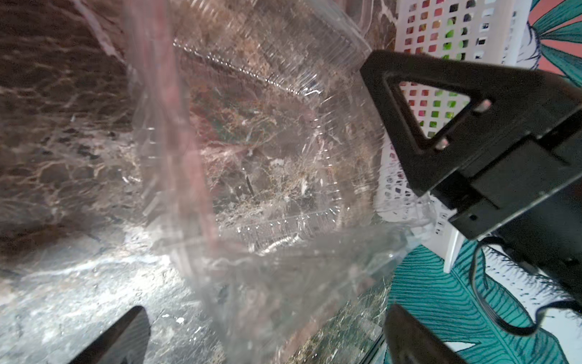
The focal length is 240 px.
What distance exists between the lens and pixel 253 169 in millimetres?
174

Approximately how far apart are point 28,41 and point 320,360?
1.368ft

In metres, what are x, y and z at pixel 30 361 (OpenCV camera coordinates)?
(-0.114, 0.074, 0.094)

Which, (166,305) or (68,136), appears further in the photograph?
(166,305)

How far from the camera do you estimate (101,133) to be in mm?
98

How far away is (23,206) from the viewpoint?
0.083 meters

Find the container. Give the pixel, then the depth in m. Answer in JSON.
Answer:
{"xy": [261, 158], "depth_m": 0.179}

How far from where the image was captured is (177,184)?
13.1 cm

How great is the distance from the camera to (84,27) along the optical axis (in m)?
0.087

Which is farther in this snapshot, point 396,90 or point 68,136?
point 396,90

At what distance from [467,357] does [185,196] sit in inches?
27.99

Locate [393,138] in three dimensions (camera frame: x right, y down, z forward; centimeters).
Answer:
(5.6, -2.3, 14.3)

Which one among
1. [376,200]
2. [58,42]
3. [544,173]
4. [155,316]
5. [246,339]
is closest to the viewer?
[58,42]

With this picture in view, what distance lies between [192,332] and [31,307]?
94 millimetres

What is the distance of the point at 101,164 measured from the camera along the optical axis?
0.101 m

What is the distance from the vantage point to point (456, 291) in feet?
1.888

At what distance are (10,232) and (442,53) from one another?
351 mm

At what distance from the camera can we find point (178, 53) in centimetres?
11.8
